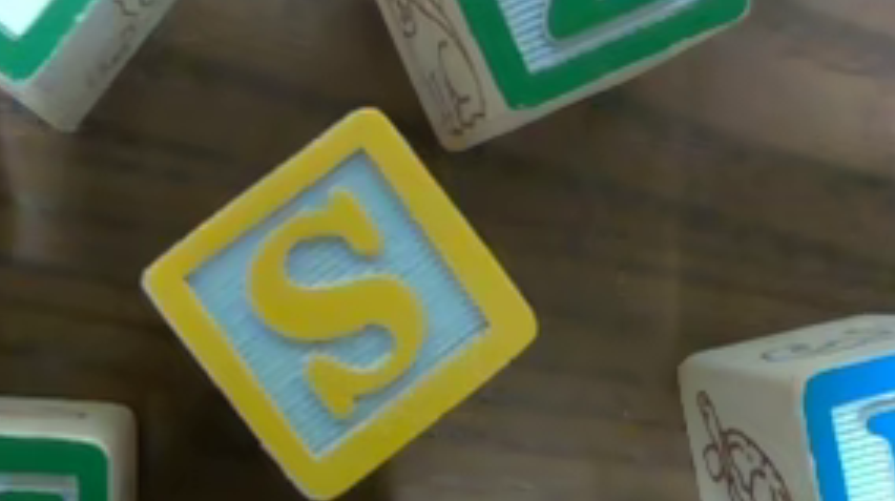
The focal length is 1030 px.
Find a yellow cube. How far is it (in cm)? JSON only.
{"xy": [332, 294], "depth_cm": 10.3}
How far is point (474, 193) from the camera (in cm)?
13.5
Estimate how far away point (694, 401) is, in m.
0.13
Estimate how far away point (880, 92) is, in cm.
14.1
